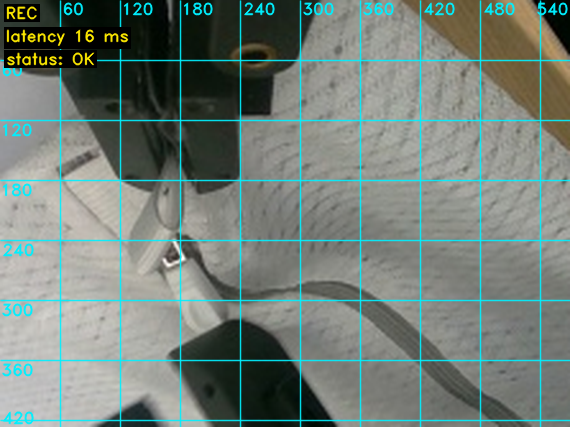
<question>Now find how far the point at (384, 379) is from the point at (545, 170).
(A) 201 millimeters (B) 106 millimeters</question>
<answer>(B) 106 millimeters</answer>
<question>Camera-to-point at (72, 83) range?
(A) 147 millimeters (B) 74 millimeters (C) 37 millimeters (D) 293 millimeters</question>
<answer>(B) 74 millimeters</answer>
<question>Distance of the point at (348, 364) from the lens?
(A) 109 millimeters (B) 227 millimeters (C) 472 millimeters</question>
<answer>(B) 227 millimeters</answer>
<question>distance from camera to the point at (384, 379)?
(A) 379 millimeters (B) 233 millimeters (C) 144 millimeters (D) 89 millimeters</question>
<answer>(B) 233 millimeters</answer>
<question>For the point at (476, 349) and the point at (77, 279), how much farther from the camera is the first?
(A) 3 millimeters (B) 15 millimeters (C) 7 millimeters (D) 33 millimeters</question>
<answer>(D) 33 millimeters</answer>
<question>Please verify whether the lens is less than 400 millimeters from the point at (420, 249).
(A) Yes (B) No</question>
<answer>(A) Yes</answer>
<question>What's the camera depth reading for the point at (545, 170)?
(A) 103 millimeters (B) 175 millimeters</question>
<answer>(B) 175 millimeters</answer>
